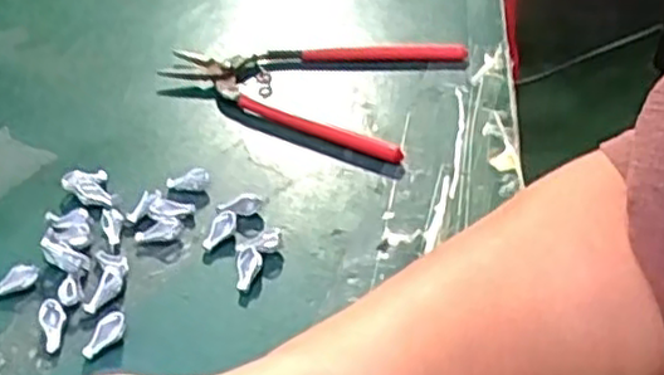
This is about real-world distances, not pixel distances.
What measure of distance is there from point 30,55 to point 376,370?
352mm

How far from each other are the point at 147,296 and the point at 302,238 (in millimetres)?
73

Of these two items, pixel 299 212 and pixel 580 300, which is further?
pixel 299 212

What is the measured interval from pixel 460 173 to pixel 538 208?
11.4 centimetres

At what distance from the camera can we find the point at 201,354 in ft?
1.088

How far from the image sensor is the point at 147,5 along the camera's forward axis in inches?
21.25

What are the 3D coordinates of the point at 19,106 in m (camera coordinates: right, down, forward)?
(-0.170, -0.044, 0.452)

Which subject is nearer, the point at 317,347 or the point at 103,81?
the point at 317,347

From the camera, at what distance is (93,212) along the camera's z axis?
386mm

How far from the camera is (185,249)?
0.373 meters

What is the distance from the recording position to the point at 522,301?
26.6cm

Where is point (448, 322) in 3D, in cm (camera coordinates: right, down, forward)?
(3.5, 4.1, 25.1)

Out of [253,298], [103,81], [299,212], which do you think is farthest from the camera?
[103,81]

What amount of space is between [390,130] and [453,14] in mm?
138

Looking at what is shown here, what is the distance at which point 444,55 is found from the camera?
1.600 ft

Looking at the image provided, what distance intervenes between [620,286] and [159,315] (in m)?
0.183

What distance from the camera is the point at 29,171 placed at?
41.5 cm

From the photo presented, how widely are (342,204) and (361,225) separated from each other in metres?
0.017

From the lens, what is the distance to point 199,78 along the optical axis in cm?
46.8

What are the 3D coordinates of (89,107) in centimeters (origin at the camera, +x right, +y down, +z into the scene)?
(-13.3, -4.4, 45.6)

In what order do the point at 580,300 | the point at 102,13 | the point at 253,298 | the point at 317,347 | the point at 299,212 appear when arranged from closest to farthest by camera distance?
1. the point at 317,347
2. the point at 580,300
3. the point at 253,298
4. the point at 299,212
5. the point at 102,13

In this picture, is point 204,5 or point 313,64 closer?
point 313,64

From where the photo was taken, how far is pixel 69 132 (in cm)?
43.8
